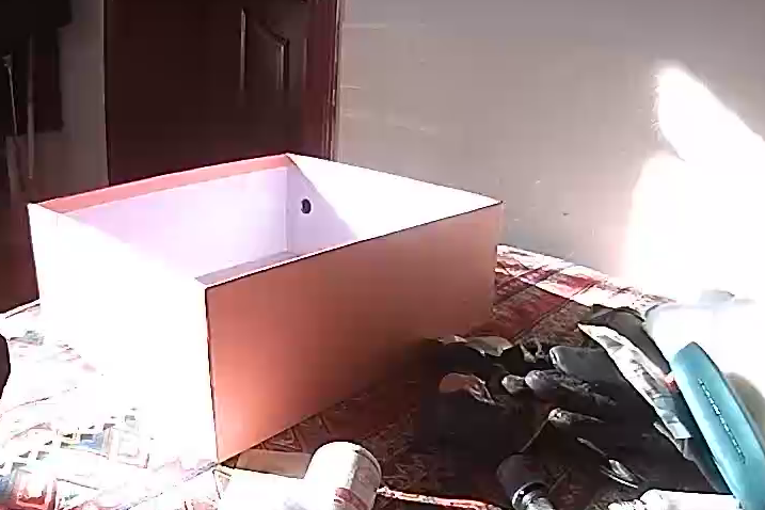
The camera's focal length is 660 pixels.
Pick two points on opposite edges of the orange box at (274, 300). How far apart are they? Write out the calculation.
Real size ≈ 35.6 cm
Endpoints: (69, 343), (494, 255)
Apparent size = √((494 - 69)² + (343 - 255)²) = 434 px
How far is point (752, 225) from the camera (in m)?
0.674
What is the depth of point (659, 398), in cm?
40.0
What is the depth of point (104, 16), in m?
1.381
